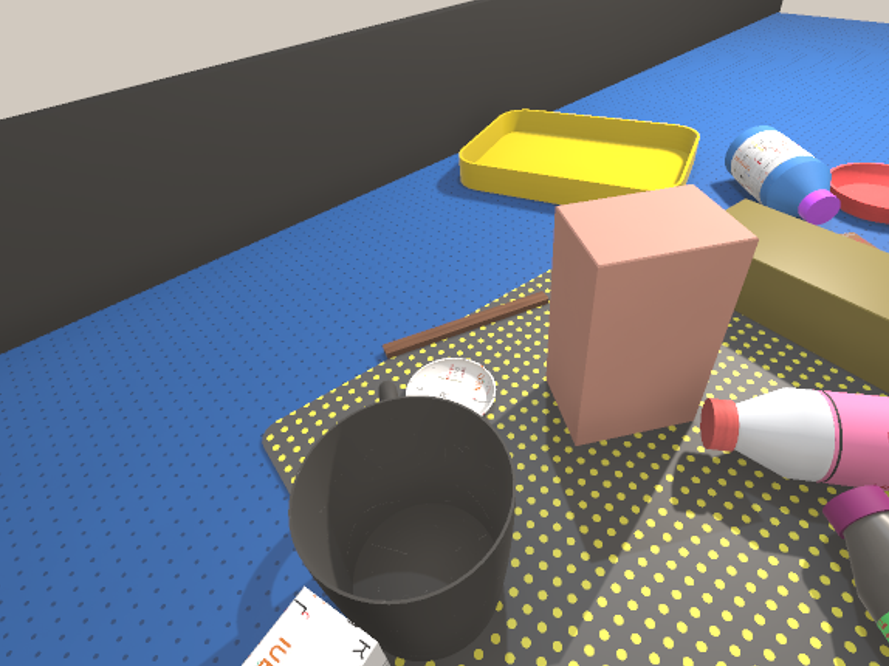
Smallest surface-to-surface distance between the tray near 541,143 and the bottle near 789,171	32 millimeters
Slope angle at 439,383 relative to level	1°
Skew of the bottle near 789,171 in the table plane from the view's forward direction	3°
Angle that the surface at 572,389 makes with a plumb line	0°
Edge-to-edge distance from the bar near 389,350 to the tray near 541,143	159 millimeters
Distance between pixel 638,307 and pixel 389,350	207 millimeters
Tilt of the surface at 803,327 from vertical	0°
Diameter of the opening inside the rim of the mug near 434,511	93 millimeters
